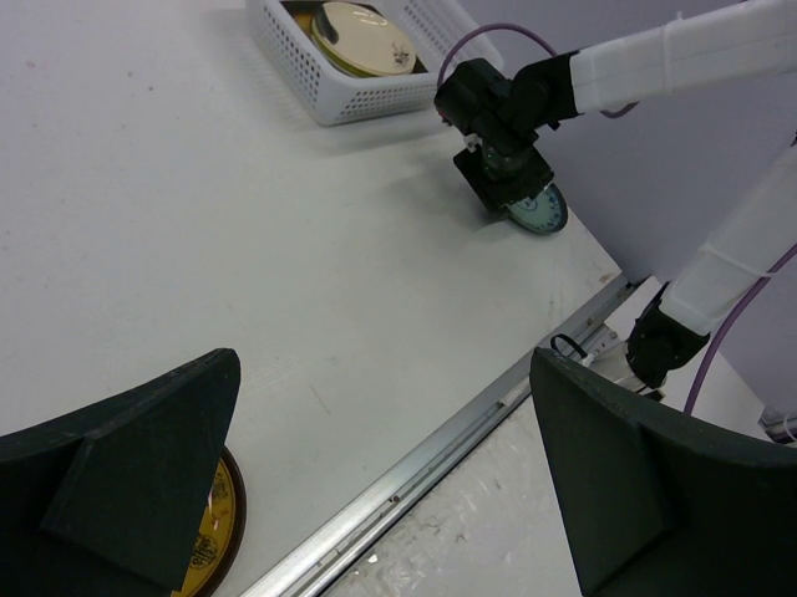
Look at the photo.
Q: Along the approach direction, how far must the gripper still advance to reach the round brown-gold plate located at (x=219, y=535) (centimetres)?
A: 1.0 centimetres
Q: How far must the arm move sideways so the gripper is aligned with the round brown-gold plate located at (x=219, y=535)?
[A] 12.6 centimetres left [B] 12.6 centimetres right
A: A
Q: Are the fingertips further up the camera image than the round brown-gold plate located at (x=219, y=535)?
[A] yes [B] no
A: A
